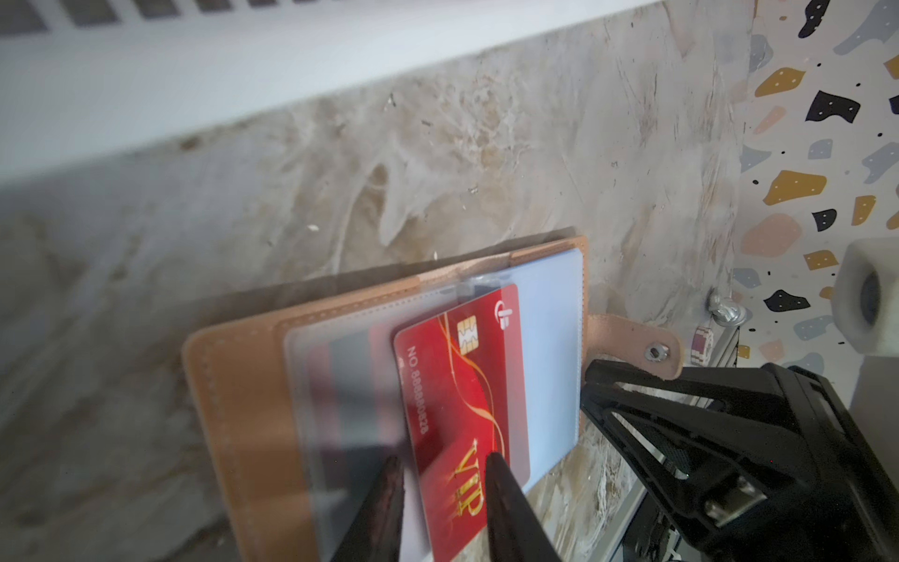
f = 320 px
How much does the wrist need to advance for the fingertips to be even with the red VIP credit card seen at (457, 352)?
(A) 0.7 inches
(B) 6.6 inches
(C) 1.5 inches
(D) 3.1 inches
A
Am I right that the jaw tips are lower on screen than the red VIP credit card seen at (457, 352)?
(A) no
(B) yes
B
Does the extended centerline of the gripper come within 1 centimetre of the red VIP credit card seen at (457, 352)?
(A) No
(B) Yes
A
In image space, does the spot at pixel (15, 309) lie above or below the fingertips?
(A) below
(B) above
B
